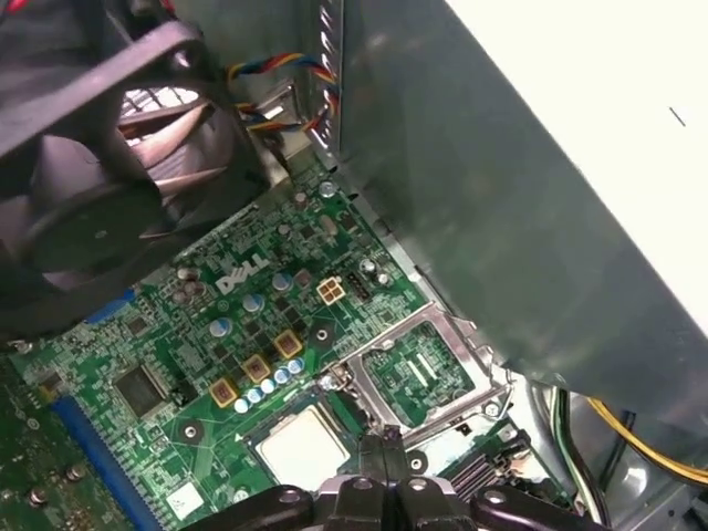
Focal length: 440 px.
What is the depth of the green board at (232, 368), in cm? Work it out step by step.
Actual span ≈ 15.7 cm
Opposite edges: (113, 453), (390, 257)
Span in pixels = √((390 - 113)² + (453 - 257)²) = 339 px
Distance from the camera = focal length × actual span / span in pixels = 440 × 15.7 / 339 = 20.4 cm
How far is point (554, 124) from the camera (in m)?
0.075
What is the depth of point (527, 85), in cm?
7.5
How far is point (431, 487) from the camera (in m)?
0.109
